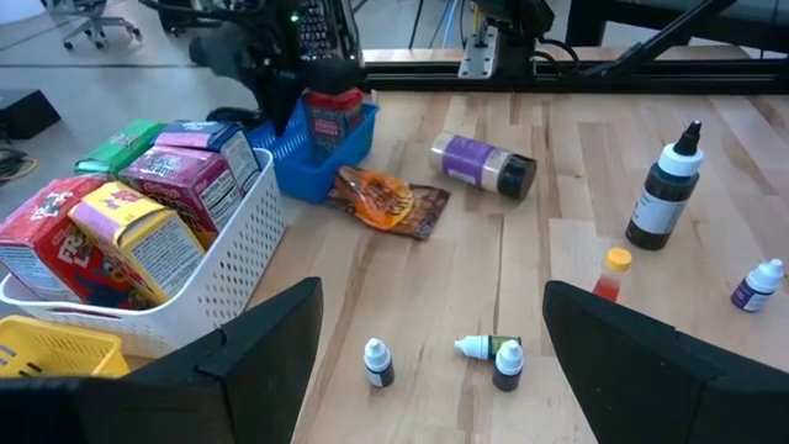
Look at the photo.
Checking: how far is the tall dark bottle from my camera right now in millimeters?
From the viewpoint of this photo, the tall dark bottle is 310mm away.
How far must you still advance to be level with the blue bin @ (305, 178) in millimeters?
The along-axis distance from the fingertips to the blue bin works out to 326mm.
lateral offset of the tall dark bottle from the gripper fingers in millimeters?
Measured left/right from the fingertips, the tall dark bottle sits 204mm to the right.
